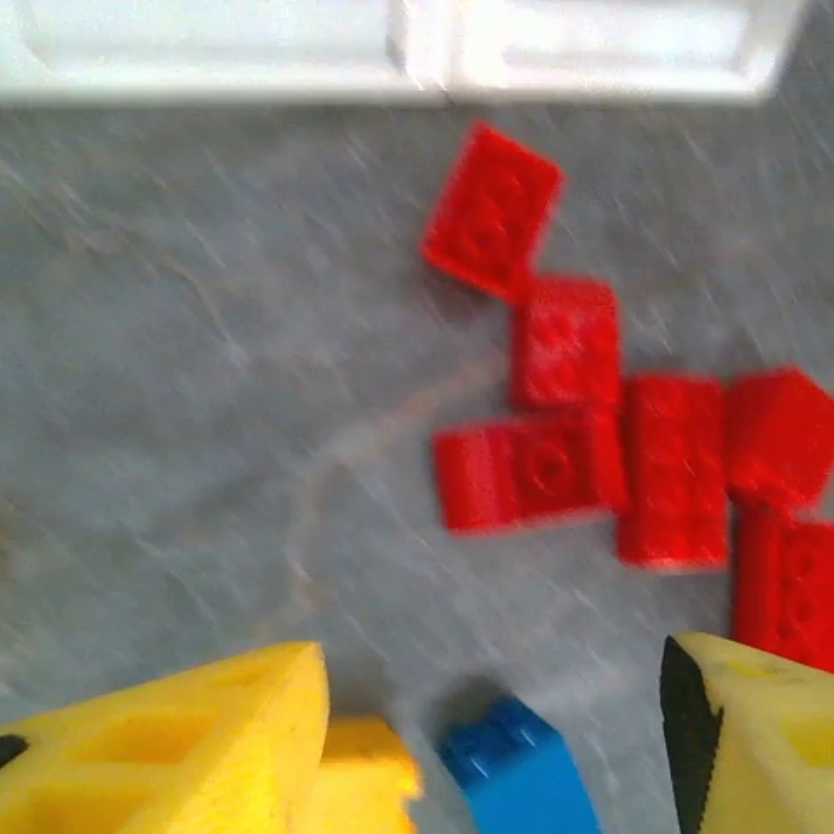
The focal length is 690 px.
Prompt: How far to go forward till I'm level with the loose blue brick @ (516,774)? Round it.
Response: 6 centimetres.

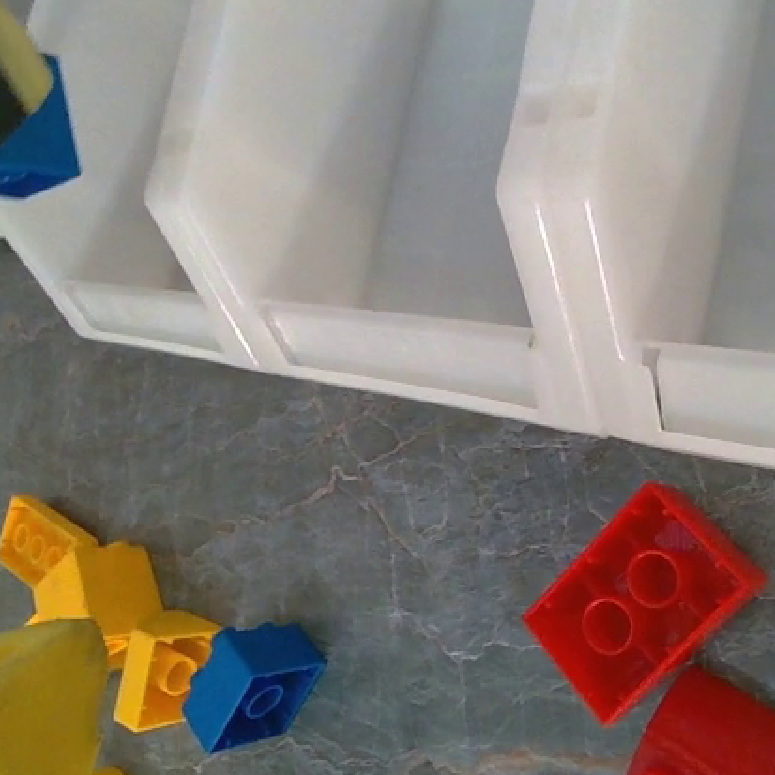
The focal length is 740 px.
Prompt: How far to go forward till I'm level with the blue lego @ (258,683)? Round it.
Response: 10 centimetres.

